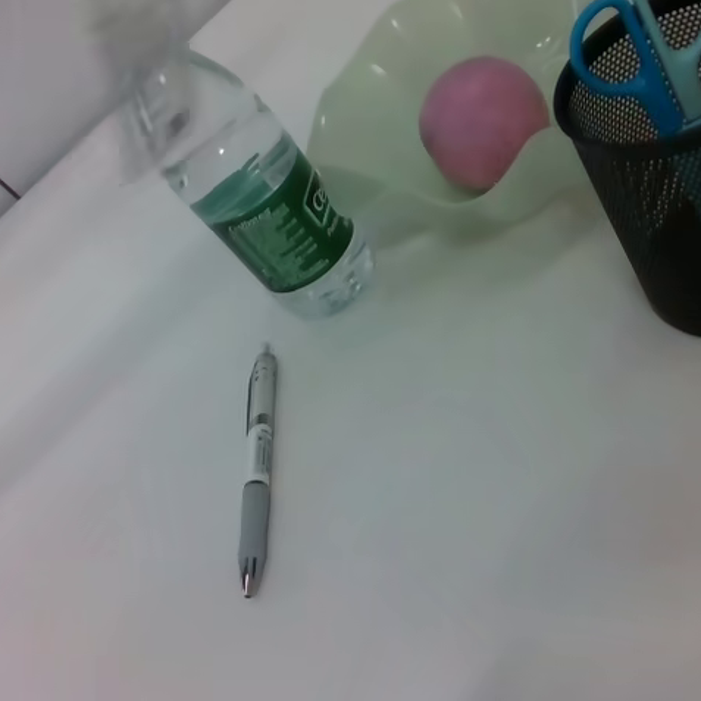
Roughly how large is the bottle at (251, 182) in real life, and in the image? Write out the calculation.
Real span: about 14.6 cm
Edge pixels: (153, 77), (357, 294)
Span in the image = sqrt((357 - 153)^2 + (294 - 77)^2) = 298 px
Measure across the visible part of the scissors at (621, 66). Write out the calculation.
Real span: about 4.3 cm
Edge pixels: (573, 66), (698, 66)
Span in the image = 698 - 573 = 125 px
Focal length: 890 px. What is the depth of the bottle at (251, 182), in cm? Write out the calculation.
Depth = focal length * real span / span in the image = 890 * 14.6 / 298 = 43.6 cm
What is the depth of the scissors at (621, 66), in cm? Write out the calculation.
Depth = focal length * real span / span in the image = 890 * 4.3 / 125 = 30.6 cm
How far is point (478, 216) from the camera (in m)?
0.418
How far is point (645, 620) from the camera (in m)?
0.293
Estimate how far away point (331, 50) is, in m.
0.683
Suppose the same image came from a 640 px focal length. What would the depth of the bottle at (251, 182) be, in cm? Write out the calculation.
Depth = focal length * real span / span in the image = 640 * 14.6 / 298 = 31.4 cm
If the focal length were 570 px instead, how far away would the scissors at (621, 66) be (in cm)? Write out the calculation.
Depth = focal length * real span / span in the image = 570 * 4.3 / 125 = 19.6 cm
